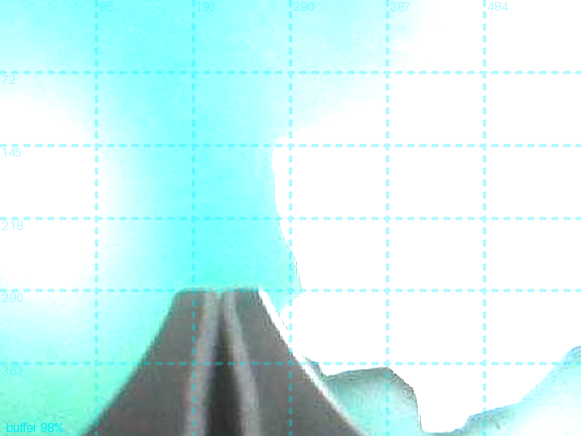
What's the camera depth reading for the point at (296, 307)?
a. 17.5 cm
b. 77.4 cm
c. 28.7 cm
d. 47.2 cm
d
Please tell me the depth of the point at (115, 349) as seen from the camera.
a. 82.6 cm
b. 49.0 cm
b
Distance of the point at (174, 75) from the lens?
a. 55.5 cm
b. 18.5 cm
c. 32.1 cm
a
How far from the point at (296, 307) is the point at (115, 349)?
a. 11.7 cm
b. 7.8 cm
a
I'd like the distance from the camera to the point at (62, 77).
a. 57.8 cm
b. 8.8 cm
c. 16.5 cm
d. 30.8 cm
a
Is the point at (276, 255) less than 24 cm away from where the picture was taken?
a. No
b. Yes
a
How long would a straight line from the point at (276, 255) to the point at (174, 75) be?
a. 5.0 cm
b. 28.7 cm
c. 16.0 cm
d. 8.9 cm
c
